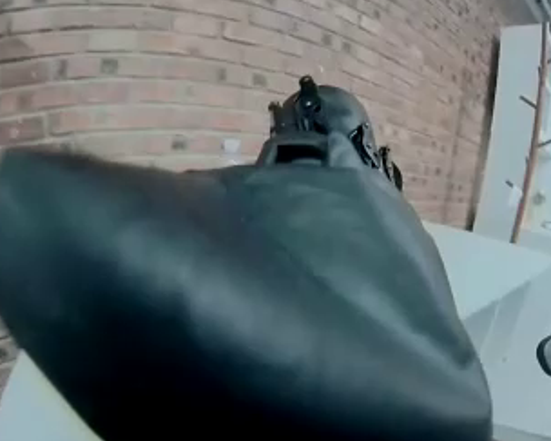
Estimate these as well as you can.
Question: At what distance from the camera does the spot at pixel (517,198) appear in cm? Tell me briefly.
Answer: It's 89.4 centimeters away.

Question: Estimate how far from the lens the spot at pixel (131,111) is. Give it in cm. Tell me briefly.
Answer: The spot at pixel (131,111) sits about 61.4 centimeters away.

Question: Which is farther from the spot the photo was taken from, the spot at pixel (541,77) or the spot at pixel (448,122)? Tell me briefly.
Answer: The spot at pixel (448,122) is farther.

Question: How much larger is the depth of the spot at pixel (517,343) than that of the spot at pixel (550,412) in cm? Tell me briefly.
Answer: 39.2 centimeters, approximately.

